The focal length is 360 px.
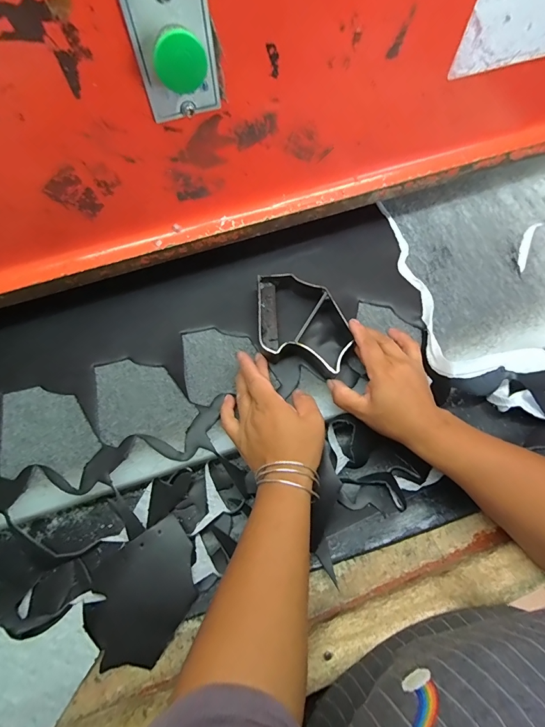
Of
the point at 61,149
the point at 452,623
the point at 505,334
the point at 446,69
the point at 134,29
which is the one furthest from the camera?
the point at 505,334

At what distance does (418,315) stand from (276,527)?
317 millimetres

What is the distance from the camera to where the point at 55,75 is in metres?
0.268

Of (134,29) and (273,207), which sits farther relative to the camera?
(273,207)

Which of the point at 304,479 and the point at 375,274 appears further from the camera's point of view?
the point at 375,274

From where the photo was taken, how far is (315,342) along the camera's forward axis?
461 mm

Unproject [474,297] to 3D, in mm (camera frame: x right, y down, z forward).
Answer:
(269, -87, 479)

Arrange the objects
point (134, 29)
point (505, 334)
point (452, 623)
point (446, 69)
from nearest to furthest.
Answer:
point (134, 29)
point (452, 623)
point (446, 69)
point (505, 334)

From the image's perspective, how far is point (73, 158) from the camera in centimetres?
32.5

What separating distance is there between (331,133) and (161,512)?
0.460 meters

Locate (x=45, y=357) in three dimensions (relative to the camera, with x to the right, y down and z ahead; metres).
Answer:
(-0.280, -0.007, 0.444)

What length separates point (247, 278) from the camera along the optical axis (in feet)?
1.593

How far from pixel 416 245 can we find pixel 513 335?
6.92 inches

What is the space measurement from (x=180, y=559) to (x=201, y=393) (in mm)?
176

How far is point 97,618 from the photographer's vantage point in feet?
1.157

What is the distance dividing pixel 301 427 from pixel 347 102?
33.3 cm

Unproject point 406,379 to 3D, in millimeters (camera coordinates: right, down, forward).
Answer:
(141, 17, 379)

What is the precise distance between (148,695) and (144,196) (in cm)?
48.1

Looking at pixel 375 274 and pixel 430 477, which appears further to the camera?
pixel 375 274

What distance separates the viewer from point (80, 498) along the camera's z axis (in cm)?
39.3

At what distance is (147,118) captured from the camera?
31.5cm

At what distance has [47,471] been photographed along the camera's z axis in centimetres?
39.6

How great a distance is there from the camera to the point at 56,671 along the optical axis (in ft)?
1.104
